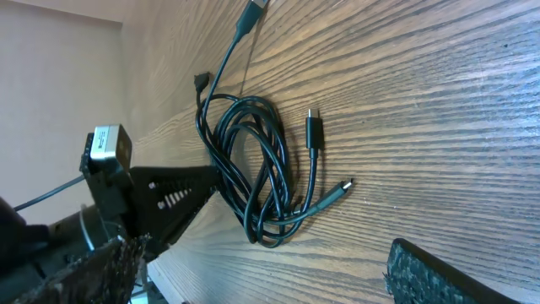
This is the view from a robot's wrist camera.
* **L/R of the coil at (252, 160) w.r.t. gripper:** left
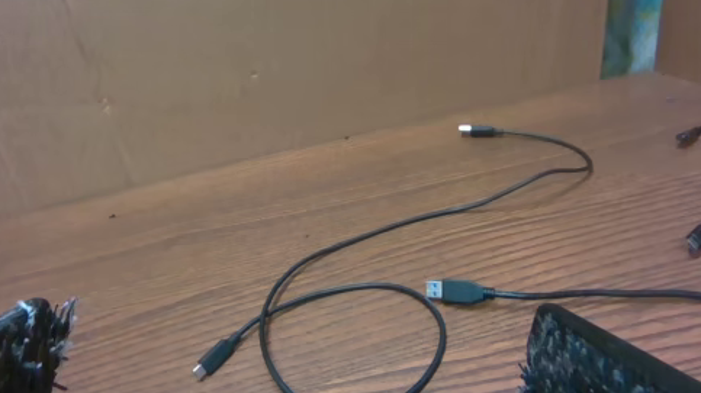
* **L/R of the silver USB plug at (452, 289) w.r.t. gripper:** right
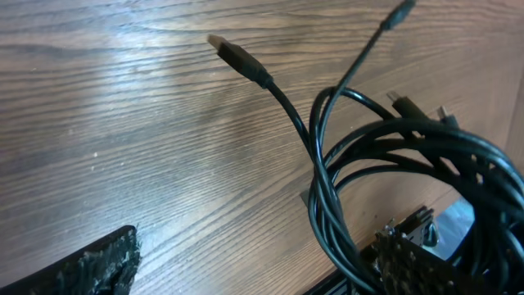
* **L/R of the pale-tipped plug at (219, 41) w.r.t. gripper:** left
